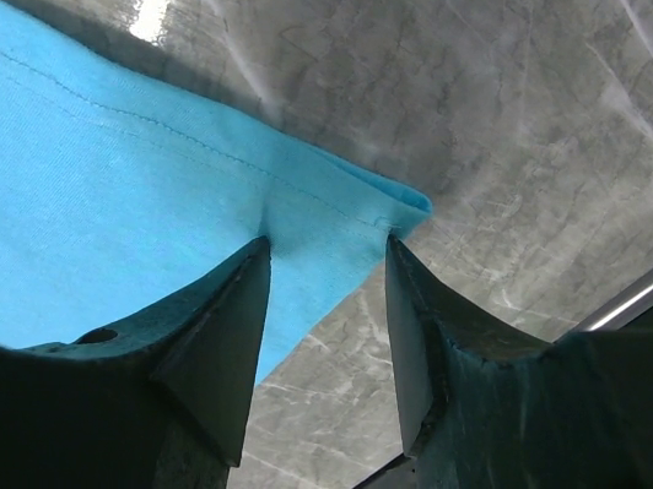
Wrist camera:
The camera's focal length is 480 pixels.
the teal cloth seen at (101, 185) lateral offset from jaws (cm; count left as positive): 6.1
